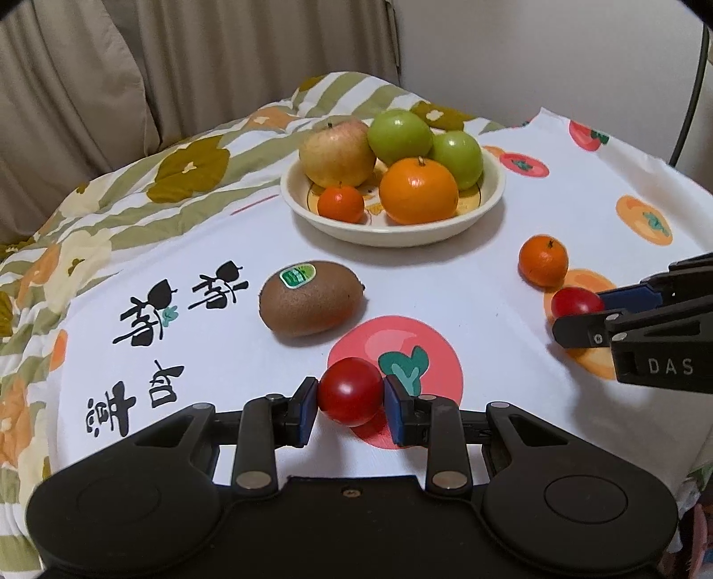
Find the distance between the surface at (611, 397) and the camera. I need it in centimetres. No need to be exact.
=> Around 15 cm.
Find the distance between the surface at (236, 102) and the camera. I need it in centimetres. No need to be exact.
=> Around 105 cm.
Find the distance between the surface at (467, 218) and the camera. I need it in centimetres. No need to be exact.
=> Around 21 cm.
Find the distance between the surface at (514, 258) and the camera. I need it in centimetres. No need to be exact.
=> Around 23 cm.
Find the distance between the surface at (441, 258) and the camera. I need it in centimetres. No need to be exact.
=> Around 24 cm.
